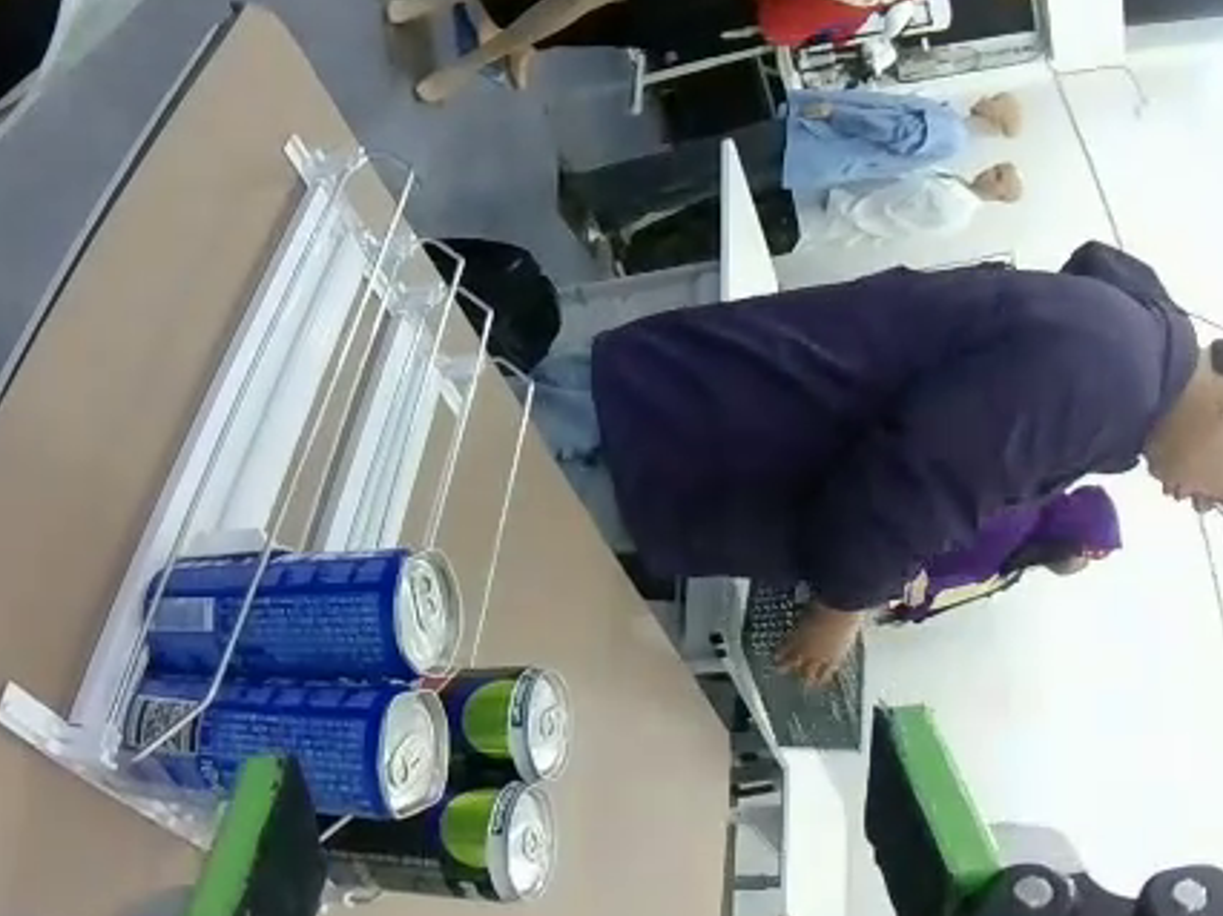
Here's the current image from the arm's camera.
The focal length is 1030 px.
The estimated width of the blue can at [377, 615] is 4.9 centimeters.
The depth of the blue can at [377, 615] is 38.0 centimeters.
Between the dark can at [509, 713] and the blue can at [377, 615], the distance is 10.9 centimeters.
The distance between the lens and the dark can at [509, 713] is 46.1 centimeters.
